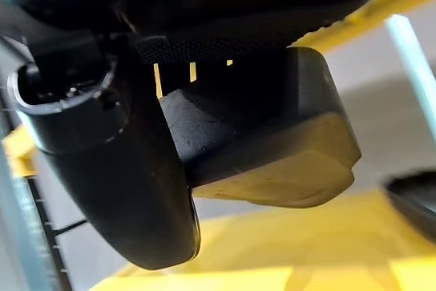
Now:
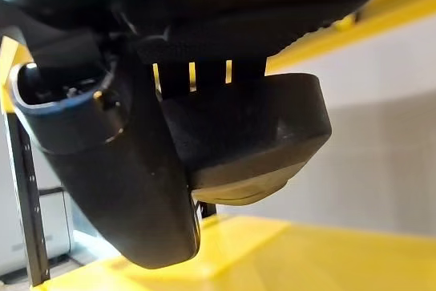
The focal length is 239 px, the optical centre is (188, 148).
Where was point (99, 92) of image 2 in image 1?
on the gripper
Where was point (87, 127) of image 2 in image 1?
on the gripper
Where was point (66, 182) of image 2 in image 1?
on the gripper
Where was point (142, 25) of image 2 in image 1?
on the gripper
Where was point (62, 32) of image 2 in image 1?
on the gripper
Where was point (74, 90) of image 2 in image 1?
on the gripper
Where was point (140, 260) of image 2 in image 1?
on the gripper
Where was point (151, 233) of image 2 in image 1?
on the gripper
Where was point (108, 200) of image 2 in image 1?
on the gripper
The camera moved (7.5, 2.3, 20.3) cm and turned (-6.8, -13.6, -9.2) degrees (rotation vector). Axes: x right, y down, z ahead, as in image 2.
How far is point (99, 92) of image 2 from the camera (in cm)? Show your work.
Same point in image 1: it moves with the camera, so can't triangulate
Depth ≈ 4.9 cm
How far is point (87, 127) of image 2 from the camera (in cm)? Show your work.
Same point in image 1: it moves with the camera, so can't triangulate
Depth ≈ 5.3 cm
